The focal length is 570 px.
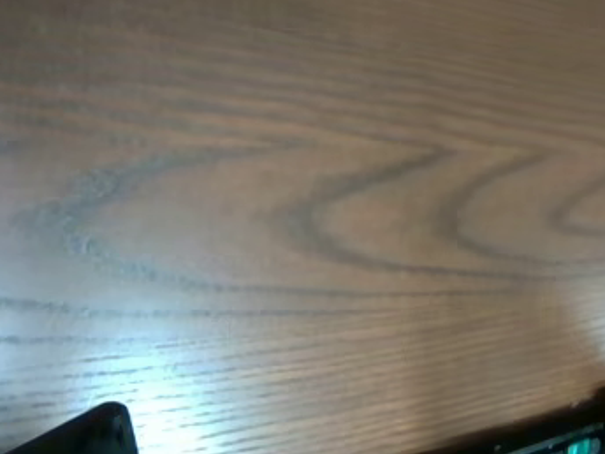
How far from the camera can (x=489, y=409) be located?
392 mm

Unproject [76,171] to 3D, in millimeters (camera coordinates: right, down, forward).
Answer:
(-96, -24, 268)

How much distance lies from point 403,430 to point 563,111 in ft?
0.79

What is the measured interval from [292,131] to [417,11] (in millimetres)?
99

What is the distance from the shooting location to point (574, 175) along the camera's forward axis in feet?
1.25

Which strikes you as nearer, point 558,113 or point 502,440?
point 558,113

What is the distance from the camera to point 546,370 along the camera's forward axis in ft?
1.34

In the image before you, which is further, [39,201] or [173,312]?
[173,312]

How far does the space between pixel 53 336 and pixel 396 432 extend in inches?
8.18

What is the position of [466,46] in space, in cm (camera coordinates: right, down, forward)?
(9.8, -10.7, 32.8)

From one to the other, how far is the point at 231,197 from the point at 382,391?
15.6cm

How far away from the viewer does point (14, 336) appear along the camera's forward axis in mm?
272

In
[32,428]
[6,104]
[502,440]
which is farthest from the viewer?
[502,440]

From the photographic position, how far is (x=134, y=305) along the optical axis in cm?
28.8

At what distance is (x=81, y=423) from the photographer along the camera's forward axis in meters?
0.09

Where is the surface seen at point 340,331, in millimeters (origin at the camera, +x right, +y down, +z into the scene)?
(23, 61, 333)

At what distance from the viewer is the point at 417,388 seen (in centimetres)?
36.3

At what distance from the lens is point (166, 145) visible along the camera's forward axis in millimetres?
279

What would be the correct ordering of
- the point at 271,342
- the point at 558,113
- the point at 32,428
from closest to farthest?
the point at 32,428, the point at 271,342, the point at 558,113

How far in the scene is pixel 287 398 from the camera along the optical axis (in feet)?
1.08

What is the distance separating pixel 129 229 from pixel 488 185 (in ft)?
0.69

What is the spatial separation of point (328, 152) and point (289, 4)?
0.248ft

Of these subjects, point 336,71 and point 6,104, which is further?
point 336,71
